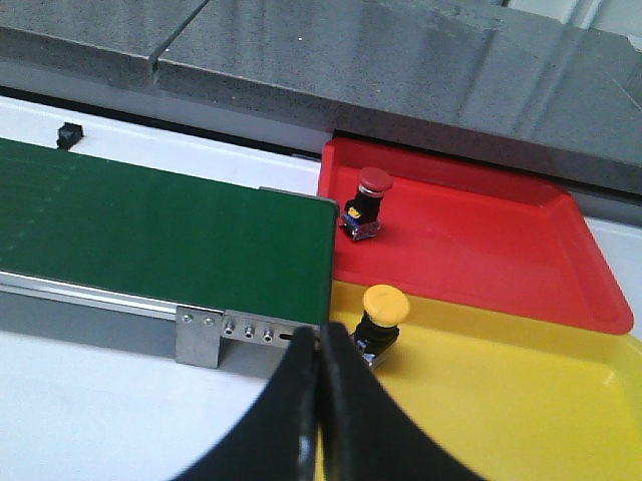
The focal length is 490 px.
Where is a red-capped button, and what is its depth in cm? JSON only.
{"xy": [375, 179], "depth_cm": 50.3}
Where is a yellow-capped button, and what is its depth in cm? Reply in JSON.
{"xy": [386, 305], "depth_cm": 38.1}
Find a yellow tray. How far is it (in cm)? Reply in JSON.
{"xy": [527, 398], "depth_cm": 42.8}
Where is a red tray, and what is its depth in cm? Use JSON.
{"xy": [475, 235], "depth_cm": 58.6}
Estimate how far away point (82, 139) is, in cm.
59.3
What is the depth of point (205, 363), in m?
0.392
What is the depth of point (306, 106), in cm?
59.2
